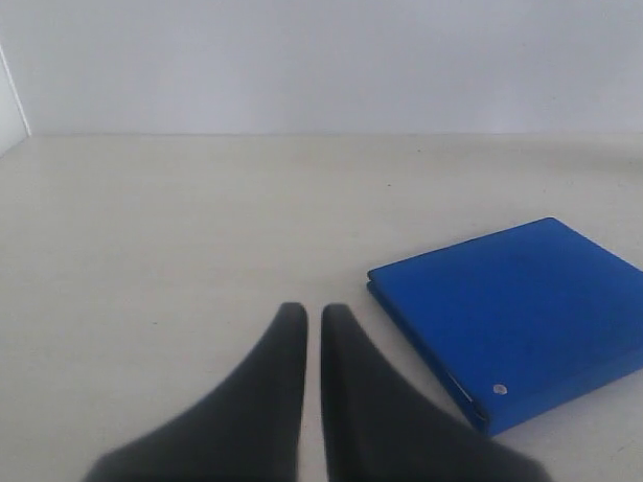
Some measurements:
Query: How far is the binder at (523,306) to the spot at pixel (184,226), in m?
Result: Looks like 0.32 m.
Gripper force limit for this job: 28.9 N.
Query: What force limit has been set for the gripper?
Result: 28.9 N
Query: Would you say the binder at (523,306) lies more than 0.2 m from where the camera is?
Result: Yep.
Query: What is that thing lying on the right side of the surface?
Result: A flat blue rectangular object, like a binder
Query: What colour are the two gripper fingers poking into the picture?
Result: The gripper fingers are dark grey to black.
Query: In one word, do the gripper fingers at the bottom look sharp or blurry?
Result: Blurry
